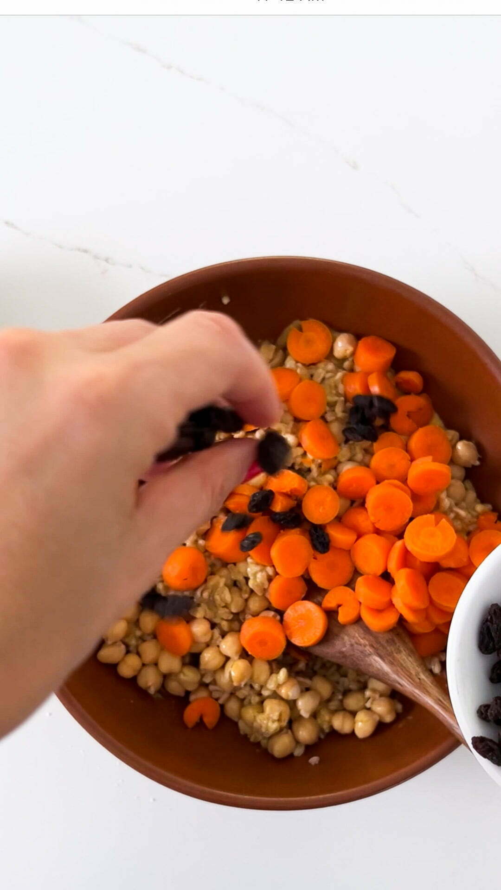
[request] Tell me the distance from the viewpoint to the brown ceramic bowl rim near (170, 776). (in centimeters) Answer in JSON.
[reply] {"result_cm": 51.1}
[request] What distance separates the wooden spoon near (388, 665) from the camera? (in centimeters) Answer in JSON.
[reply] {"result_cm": 52.4}
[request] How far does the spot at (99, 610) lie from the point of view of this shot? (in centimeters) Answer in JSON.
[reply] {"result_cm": 39.1}
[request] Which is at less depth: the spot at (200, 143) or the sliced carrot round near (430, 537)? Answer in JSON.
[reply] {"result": "sliced carrot round near (430, 537)"}
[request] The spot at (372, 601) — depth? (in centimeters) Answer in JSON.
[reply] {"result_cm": 54.4}
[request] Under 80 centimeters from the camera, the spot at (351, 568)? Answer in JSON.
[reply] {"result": true}
